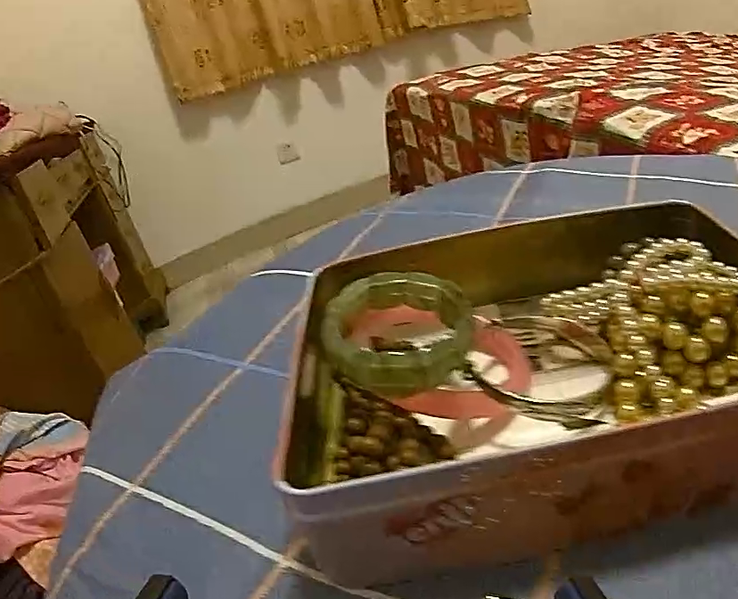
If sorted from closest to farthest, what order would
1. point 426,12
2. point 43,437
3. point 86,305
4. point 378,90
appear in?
1. point 43,437
2. point 86,305
3. point 426,12
4. point 378,90

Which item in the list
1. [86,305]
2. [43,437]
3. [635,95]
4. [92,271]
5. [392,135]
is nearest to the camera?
[635,95]

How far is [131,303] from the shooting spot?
73.90 inches

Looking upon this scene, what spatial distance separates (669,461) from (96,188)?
1.884 m

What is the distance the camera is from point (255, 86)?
6.837ft

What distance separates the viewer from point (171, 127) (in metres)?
2.039

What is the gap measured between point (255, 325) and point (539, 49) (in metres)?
2.520

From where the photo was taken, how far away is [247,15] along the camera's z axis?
74.82 inches

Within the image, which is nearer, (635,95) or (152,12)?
(635,95)

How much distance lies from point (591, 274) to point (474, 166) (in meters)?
0.852

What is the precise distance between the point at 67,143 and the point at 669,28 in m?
2.872

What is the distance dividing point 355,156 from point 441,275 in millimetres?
2151

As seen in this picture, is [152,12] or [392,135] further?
[152,12]

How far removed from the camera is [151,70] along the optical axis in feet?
6.297

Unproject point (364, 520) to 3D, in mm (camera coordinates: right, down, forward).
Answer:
(-1, 62, 146)

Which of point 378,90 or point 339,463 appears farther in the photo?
point 378,90

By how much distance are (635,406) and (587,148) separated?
61.8cm

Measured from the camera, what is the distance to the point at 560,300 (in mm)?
237

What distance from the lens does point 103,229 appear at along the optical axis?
1.708 metres

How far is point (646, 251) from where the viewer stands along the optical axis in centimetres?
22.3

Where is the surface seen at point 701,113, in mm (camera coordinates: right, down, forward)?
(401, -257, 567)

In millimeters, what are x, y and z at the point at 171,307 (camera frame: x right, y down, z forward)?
(-773, 9, 2075)

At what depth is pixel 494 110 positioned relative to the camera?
2.993 feet
